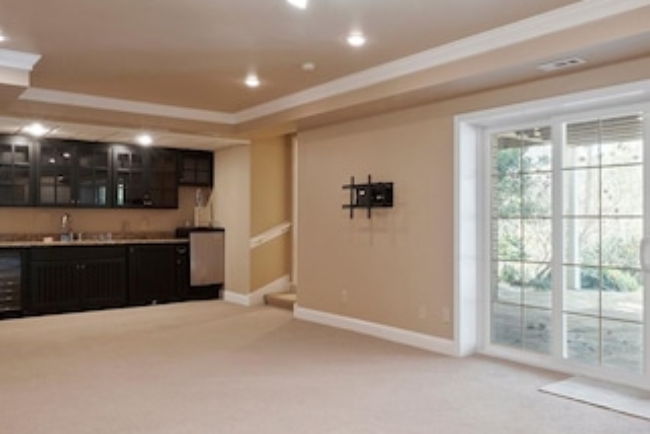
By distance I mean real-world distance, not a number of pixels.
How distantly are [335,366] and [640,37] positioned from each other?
133 inches

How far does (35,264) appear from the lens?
795 centimetres

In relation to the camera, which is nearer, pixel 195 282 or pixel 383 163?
pixel 383 163

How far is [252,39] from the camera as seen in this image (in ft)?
15.2

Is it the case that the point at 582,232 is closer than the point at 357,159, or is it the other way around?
the point at 582,232

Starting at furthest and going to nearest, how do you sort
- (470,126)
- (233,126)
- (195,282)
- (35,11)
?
1. (195,282)
2. (233,126)
3. (470,126)
4. (35,11)

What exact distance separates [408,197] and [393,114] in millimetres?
876

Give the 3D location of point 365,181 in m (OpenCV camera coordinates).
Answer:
(0.47, -0.38, 6.34)

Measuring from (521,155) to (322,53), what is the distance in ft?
6.26

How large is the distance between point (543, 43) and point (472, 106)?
4.12 feet

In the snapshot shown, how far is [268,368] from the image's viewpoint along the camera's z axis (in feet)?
16.5

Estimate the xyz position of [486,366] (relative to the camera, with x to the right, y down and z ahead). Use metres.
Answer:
(1.38, 1.26, 4.83)

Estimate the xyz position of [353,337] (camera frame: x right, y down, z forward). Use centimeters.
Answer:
(33, 125, 613)

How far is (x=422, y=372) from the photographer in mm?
4716

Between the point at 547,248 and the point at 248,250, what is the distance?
4.94 m

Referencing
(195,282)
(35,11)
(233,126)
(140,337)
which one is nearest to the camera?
(35,11)

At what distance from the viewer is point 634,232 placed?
13.3ft

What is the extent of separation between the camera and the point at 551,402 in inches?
151

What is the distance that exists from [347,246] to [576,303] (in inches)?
110

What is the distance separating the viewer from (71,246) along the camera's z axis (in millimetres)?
8205

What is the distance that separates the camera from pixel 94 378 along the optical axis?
4893 mm

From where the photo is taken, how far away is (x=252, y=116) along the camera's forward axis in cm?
736

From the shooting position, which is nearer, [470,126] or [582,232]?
[582,232]
